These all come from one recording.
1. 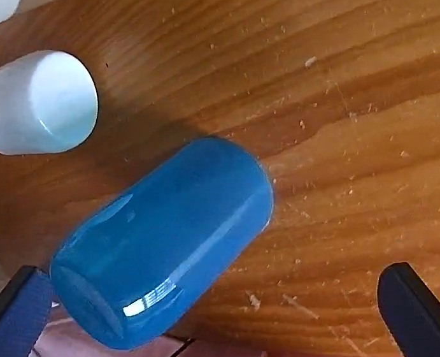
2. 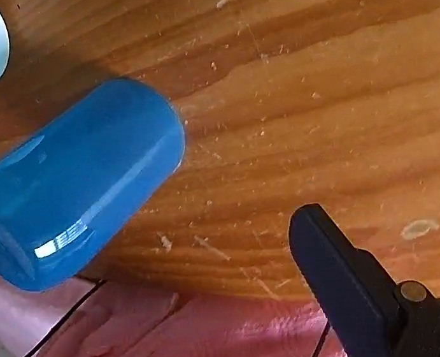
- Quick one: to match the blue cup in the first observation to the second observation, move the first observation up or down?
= up
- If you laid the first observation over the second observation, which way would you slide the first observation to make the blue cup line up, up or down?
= up
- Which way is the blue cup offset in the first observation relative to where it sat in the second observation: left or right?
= right
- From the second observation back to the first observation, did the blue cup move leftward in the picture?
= no
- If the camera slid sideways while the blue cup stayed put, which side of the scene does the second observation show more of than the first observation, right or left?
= right
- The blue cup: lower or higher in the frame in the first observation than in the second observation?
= lower
